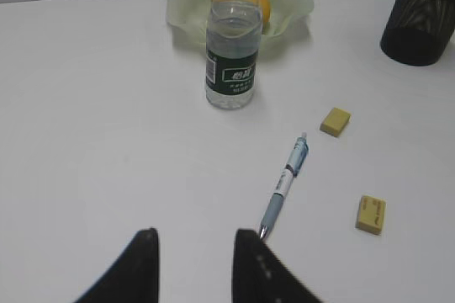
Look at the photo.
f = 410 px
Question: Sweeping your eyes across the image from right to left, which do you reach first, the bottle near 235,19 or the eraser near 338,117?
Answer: the eraser

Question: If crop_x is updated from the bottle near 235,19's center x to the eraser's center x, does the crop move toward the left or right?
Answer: right

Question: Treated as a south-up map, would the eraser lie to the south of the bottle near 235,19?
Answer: no

